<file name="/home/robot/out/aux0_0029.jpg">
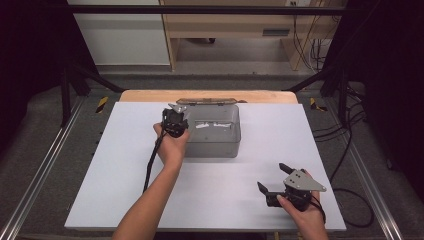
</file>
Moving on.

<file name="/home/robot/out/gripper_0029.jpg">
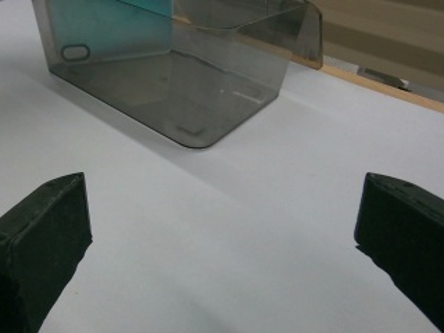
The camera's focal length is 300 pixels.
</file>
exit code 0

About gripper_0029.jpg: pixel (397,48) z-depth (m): 1.27
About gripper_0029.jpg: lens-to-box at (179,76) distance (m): 0.22
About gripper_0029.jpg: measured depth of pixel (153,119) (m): 0.26
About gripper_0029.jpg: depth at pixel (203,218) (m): 0.20
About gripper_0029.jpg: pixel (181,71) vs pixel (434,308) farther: pixel (181,71)
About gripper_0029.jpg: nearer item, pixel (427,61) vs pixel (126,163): pixel (126,163)
